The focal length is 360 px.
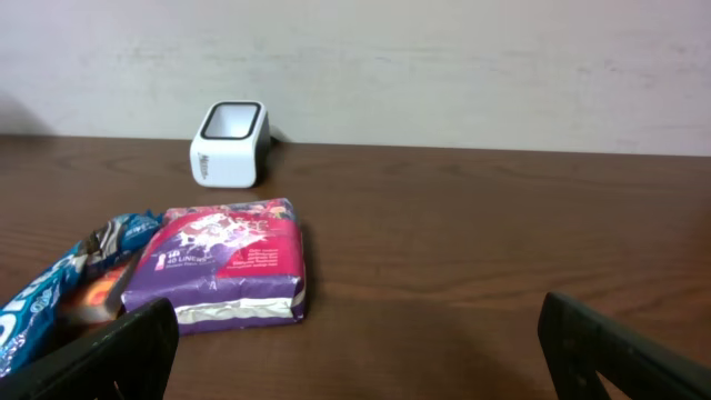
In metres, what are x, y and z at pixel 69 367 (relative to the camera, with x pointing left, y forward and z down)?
(0.051, 0.064, 0.030)

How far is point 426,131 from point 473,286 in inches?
12.44

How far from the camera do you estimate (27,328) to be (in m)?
0.249

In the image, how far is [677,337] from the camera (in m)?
0.280

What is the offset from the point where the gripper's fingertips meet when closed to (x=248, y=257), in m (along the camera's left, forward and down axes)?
(0.081, 0.186, 0.011)

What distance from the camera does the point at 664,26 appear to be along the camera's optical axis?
0.474 meters

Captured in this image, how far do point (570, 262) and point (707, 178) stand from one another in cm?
32.5

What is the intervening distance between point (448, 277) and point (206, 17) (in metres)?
0.493

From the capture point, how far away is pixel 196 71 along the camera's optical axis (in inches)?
22.38

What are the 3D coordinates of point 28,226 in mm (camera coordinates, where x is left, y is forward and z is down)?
(382, 421, 32)

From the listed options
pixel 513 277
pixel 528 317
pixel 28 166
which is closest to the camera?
pixel 528 317

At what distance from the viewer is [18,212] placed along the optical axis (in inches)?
17.49

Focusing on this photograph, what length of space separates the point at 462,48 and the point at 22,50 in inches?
27.31

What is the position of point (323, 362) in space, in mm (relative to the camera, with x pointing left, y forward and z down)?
(21, 266, 122)

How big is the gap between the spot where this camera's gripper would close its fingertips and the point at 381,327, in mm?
212

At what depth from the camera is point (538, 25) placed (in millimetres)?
488

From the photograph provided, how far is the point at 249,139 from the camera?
46.1cm

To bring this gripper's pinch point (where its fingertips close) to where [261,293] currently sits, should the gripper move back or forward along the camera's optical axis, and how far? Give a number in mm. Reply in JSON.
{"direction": "forward", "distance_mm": 174}

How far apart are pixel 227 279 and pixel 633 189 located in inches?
20.38

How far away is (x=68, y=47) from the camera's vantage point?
568 mm

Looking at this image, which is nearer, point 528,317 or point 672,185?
point 528,317

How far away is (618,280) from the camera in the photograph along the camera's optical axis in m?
0.333

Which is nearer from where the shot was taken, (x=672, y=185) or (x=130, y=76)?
(x=672, y=185)

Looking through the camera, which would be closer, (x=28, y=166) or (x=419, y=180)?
(x=419, y=180)

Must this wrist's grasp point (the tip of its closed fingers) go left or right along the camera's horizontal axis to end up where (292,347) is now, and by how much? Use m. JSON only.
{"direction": "left", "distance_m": 0.046}

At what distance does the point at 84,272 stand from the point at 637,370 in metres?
0.347

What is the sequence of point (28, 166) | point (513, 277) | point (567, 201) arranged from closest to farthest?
point (513, 277) < point (567, 201) < point (28, 166)
